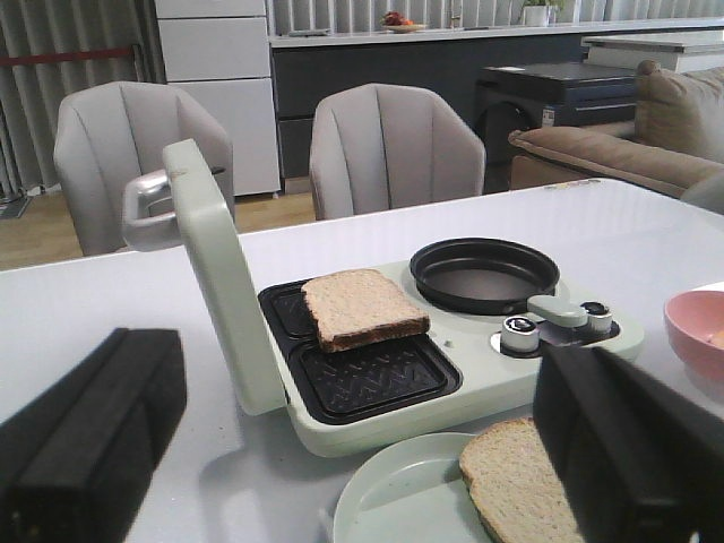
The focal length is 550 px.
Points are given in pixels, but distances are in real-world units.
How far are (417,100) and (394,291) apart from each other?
1035 millimetres

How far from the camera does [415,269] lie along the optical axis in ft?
2.07

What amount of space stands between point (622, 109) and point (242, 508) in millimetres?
2178

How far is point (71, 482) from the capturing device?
2.69 inches

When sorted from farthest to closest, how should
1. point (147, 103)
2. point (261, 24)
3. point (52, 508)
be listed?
point (261, 24), point (147, 103), point (52, 508)

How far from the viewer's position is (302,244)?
0.90 meters

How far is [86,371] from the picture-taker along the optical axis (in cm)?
9.1

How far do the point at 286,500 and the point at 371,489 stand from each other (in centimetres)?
6.6

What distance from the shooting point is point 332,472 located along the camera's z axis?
0.46 metres

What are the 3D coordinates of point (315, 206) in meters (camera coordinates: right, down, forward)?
(-0.120, -0.100, 1.390)

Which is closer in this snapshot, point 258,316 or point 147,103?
point 258,316

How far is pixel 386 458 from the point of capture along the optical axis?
1.450ft

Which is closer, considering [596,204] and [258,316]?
[258,316]

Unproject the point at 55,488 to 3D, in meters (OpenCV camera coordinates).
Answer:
(-0.037, 0.029, 0.068)

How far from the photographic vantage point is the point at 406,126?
1498 mm

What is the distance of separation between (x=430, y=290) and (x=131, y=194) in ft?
0.99

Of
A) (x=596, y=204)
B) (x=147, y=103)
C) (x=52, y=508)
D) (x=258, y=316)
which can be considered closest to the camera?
(x=52, y=508)

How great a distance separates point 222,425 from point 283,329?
103 mm

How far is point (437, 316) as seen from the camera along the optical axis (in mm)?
561

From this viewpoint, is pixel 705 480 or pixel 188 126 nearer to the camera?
pixel 705 480

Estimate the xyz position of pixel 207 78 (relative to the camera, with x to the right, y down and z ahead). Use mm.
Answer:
(-873, -942, 3132)

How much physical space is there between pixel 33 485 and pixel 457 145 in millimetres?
1458

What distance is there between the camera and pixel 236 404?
53.3cm
